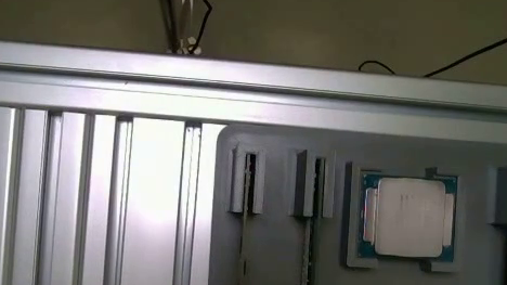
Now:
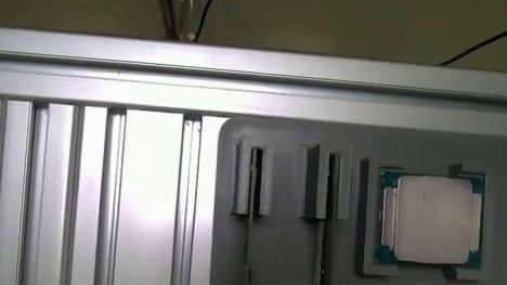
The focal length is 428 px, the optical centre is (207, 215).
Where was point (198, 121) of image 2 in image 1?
[198, 128]
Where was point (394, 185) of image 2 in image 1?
[375, 186]
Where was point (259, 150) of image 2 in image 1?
[252, 154]
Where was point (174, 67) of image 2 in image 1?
[177, 79]
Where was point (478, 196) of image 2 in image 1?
[451, 196]
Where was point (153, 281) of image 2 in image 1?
[157, 273]
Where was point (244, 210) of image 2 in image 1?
[239, 209]
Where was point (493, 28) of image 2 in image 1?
[488, 30]
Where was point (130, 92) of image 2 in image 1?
[137, 102]
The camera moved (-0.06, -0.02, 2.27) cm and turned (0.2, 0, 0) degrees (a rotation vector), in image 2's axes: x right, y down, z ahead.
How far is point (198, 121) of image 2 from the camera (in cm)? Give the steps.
In image 1: (198, 128)
Lens distortion: small
With the camera's turn undone = (198, 128) rotated by (-0.2, 0, 0) degrees = (198, 130)
Disparity in y = 130 - 121 = 9 px, too small to triangulate
Estimated depth ~ 22.7 cm
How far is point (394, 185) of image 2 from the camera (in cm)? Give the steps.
In image 1: (375, 186)
Lens distortion: small
With the camera's turn undone = (375, 186) rotated by (-0.2, 0, 0) degrees = (375, 188)
Disparity in x = 375 - 394 = -19 px
Pixels from centre = 375 - 207 = 168 px
Depth = (focal length * move right - pixels from centre * move ahead) / disparity = (428 * (-0.06) - 168 * 2.27) / (-19) = (-25.68 - 381.36) / (-19) = -407.04 / (-19) = 21.4 cm
